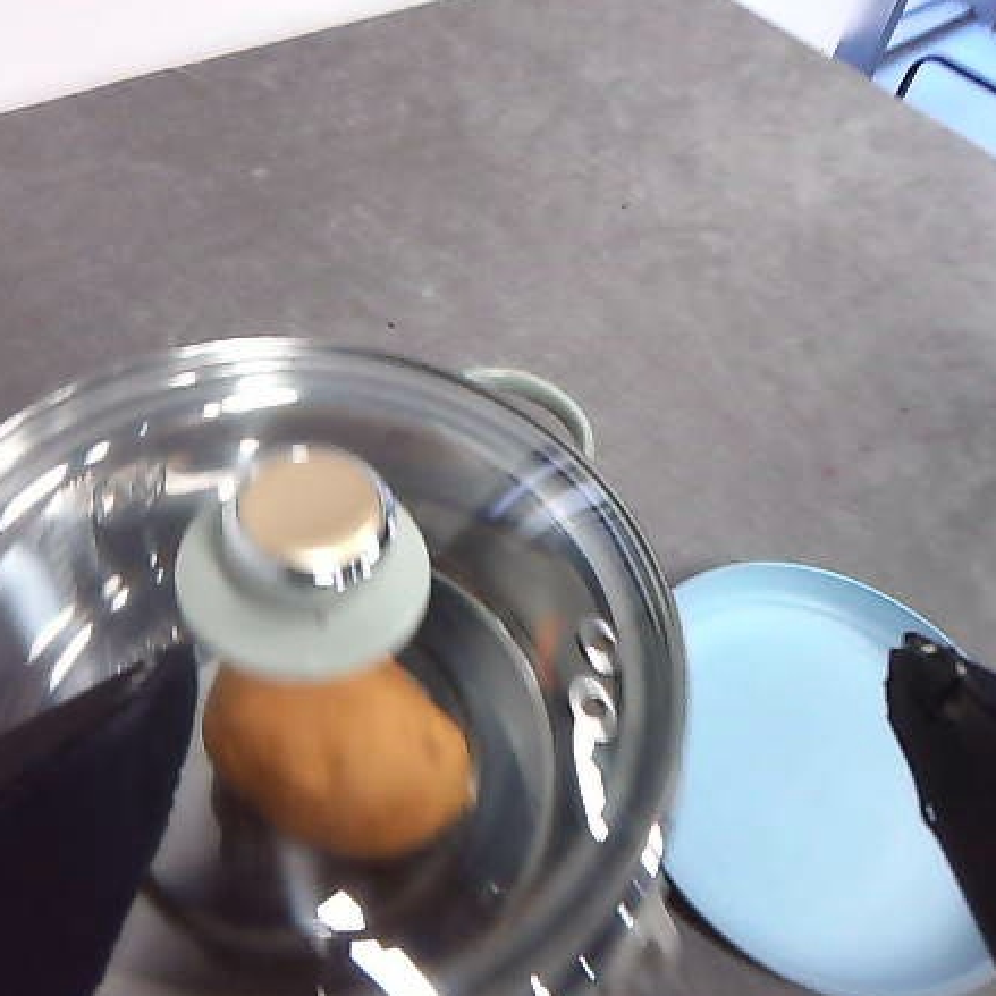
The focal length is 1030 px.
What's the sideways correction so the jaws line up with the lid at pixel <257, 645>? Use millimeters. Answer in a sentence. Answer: The lateral move that lines the hand up with the lid at pixel <257, 645> is 79 mm left.
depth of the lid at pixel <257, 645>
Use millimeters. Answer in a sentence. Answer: Measured from the camera, the lid at pixel <257, 645> is 281 mm away.
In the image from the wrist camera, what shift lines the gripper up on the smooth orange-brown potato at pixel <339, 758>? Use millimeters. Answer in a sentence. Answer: To aim the arm at the smooth orange-brown potato at pixel <339, 758>, jog it 66 mm left and 132 mm down.
